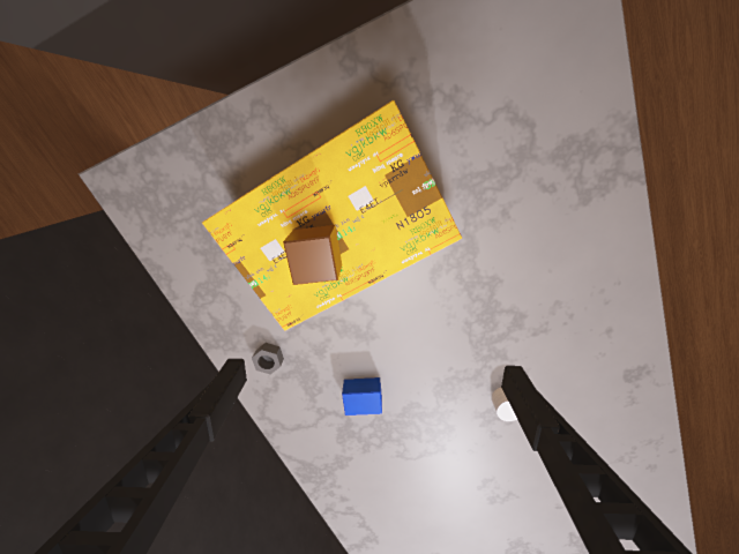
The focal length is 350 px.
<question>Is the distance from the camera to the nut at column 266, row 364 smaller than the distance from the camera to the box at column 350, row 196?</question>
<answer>No</answer>
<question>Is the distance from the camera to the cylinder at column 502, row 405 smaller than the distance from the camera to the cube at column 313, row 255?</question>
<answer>No</answer>
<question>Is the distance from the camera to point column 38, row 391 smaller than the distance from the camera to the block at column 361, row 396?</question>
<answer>No</answer>
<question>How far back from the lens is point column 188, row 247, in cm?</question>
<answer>39.8</answer>
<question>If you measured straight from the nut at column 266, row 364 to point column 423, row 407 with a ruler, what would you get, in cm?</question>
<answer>21.6</answer>
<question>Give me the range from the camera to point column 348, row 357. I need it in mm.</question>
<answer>449</answer>
